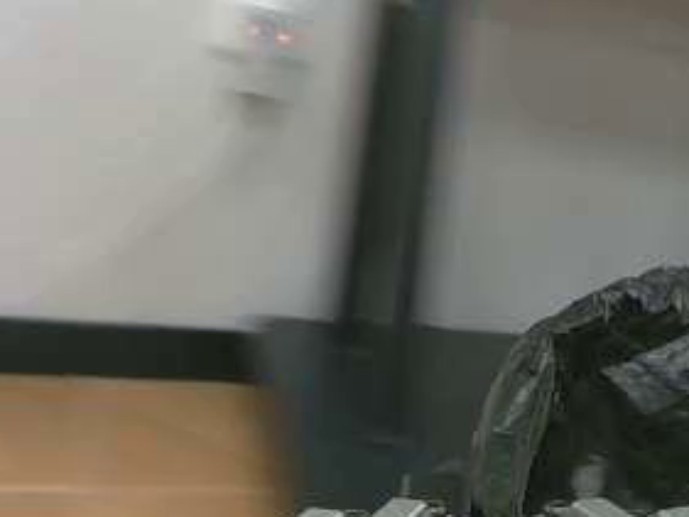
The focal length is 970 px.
Which one is deeper in the image, pixel (64, 422) or pixel (400, 295)?

Pixel (64, 422), it's more distant.

How far does pixel (604, 86) sit from pixel (126, 52)? Give it in cm.

approx 51.4 centimetres

how far away is pixel (126, 52) from the camera in this shot
Give it in cm.

I'd say 94.7 centimetres.

Please tell me the depth of pixel (604, 86) as seen from the camera. Give it in cm.

The camera is 106.8 centimetres from pixel (604, 86).

Need depth of pixel (643, 33) from the camera. Give it in cm.

Roughly 106.0 centimetres.

